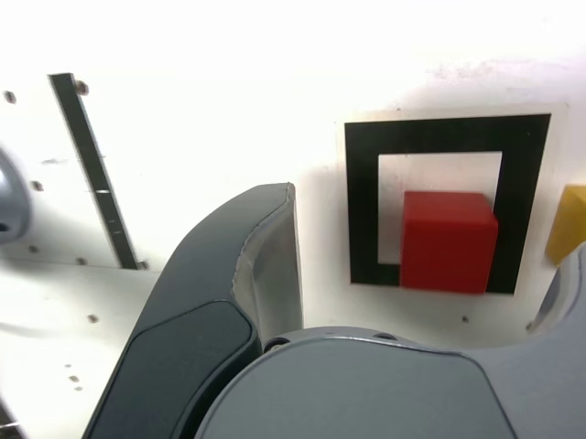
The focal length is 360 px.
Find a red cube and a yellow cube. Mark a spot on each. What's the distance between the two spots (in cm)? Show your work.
Red cube: pixel (450, 228), depth ≈ 16.5 cm
Yellow cube: pixel (569, 230), depth ≈ 17.6 cm
Difference in the image plane ≈ 6.4 cm
Depth difference = 17.6 − 16.5 = 1.1 cm
Total distance = √(difference in the image plane² + depth difference²) = √(6.4² + 1.1²) = 6.5 cm
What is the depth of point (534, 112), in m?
0.169
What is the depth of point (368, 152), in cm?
19.8
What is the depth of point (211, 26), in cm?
19.1
